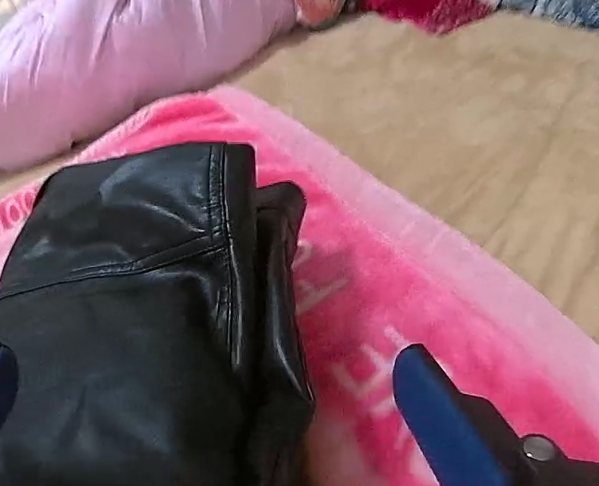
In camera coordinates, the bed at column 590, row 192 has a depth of 0.32m.
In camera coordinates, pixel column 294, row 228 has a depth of 0.29m.
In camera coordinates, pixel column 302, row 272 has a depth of 0.34m.
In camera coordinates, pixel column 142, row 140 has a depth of 0.65m.
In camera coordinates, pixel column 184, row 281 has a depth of 0.22m.
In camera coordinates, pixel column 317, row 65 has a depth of 0.73m.
